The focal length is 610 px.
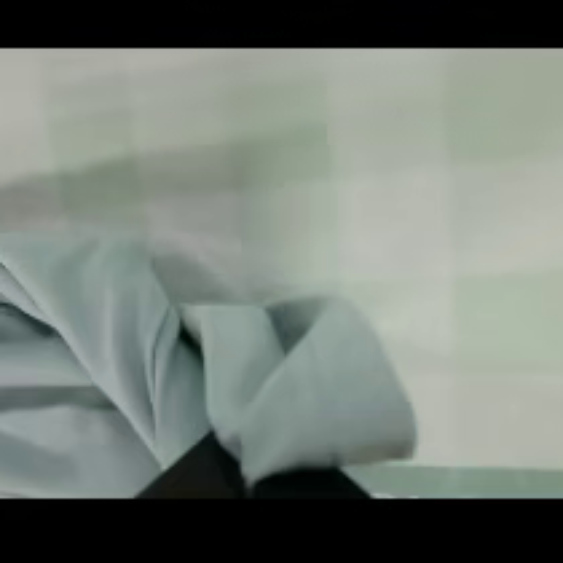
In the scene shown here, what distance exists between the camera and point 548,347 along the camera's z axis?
23.5cm

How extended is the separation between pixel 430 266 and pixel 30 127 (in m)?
0.184

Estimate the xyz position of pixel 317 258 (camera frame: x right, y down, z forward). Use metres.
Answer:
(0.015, -0.009, 0.251)

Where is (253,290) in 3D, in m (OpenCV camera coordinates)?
(-0.012, 0.004, 0.261)

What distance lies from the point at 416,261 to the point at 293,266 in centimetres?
4.9

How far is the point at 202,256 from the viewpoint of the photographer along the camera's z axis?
0.264 m

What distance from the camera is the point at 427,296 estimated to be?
0.795 ft

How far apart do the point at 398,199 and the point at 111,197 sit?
0.124 meters

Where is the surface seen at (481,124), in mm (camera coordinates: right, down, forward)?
(70, -55, 225)

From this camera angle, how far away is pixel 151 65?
25.3 centimetres

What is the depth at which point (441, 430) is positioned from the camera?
0.253 m

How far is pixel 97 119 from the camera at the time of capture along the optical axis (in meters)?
0.264

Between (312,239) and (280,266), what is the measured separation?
18 mm

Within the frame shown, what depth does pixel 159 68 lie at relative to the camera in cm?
25.2

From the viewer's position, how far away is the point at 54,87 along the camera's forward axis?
10.47 inches

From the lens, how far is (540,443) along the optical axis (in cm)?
24.4

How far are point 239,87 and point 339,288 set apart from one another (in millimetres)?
89
